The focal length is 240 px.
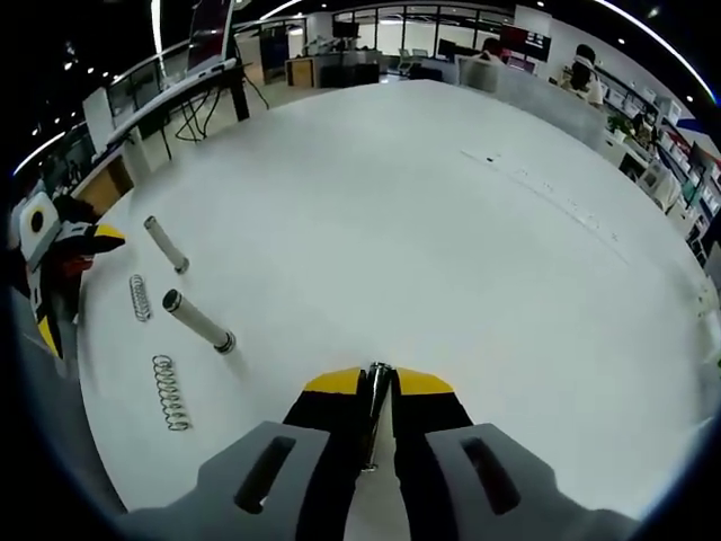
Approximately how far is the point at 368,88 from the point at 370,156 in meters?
0.495

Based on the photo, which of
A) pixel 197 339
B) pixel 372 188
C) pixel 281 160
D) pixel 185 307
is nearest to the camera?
pixel 185 307

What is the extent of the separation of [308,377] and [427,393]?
69mm

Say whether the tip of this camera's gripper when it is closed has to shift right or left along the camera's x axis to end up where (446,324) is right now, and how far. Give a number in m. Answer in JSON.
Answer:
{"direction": "right", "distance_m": 0.044}

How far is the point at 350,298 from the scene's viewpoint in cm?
15.1

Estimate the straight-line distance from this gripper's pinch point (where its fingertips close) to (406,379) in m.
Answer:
0.034

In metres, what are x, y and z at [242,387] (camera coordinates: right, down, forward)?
(-0.075, 0.073, 0.112)

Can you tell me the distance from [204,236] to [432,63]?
4617 mm

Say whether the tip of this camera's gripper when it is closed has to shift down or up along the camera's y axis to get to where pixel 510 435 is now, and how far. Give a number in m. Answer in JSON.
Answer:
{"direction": "down", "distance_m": 0.037}

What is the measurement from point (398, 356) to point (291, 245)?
11.6cm

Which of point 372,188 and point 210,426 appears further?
point 372,188

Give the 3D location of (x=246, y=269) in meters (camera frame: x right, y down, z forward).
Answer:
(-0.095, 0.005, 0.165)

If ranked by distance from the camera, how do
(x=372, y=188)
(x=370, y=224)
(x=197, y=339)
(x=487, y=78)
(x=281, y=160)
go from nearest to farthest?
(x=197, y=339) → (x=370, y=224) → (x=372, y=188) → (x=281, y=160) → (x=487, y=78)

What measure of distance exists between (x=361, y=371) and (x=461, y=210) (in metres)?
0.170

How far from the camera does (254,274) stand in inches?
6.40

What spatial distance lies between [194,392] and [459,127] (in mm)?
496

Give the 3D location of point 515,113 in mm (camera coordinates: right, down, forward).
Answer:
(461, -477, 536)

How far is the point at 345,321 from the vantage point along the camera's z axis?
0.464ft

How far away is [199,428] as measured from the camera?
0.297ft

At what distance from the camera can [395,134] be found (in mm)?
317

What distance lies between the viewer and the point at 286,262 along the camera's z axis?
16.9 cm

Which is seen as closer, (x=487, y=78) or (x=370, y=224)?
(x=370, y=224)

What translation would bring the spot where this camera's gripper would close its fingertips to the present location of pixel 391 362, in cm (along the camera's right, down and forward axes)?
(0.8, -0.6, 0.0)

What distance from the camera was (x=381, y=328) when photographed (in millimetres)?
139

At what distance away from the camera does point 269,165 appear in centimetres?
26.6

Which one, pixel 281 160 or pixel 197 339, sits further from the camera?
pixel 281 160

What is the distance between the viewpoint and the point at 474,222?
19.7 centimetres
